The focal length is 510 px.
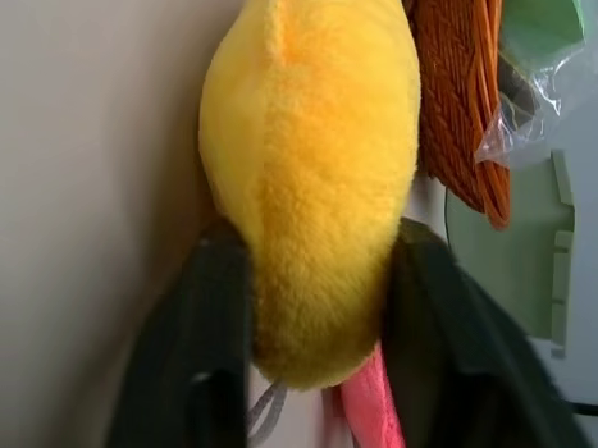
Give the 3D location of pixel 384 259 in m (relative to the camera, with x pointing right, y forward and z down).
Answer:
(0.014, 0.083, 0.006)

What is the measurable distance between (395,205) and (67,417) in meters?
0.062

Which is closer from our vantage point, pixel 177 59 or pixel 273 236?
pixel 273 236

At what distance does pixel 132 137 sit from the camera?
3.49 inches

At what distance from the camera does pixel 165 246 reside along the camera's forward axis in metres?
0.094

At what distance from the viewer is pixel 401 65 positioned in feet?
0.300

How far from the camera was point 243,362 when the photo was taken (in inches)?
2.67

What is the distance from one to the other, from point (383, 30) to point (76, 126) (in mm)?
57

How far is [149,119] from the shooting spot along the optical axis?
9.3cm

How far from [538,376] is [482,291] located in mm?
14

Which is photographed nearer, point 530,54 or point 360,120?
point 360,120

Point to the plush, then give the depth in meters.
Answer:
[315, 142], 0.077 meters

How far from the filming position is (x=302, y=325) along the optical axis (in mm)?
80

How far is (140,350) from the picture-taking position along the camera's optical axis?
0.071 metres

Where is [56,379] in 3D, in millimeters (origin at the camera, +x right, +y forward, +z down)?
(-37, 76, 24)

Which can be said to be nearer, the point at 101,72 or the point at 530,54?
the point at 101,72

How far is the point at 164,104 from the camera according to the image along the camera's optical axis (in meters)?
0.098
